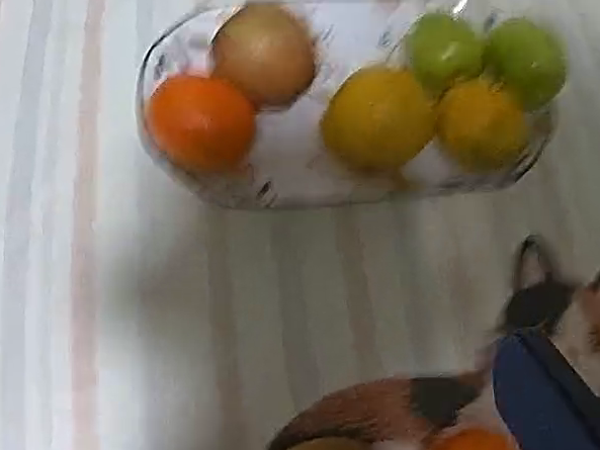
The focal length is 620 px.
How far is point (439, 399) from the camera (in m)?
0.324
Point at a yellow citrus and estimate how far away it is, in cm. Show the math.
Position in the image: (379, 115)
Edges: (338, 161), (418, 81)
Apparent size = √((418 - 338)² + (161 - 81)²) = 113 px
Real size ≈ 6.8 cm
Depth = focal length × real size / apparent size = 620 × 6.8 / 113 = 37.3 cm
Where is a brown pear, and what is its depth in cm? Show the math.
Position in the image: (264, 67)
Edges: (226, 20), (310, 85)
Apparent size = √((310 - 226)² + (85 - 20)²) = 106 px
Real size ≈ 6.5 cm
Depth = focal length × real size / apparent size = 620 × 6.5 / 106 = 38.0 cm
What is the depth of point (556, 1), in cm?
47.9
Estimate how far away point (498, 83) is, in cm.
37.5
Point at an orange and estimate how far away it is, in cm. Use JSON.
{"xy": [201, 121], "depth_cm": 34.3}
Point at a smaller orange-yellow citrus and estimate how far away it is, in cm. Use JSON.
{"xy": [481, 121], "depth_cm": 34.8}
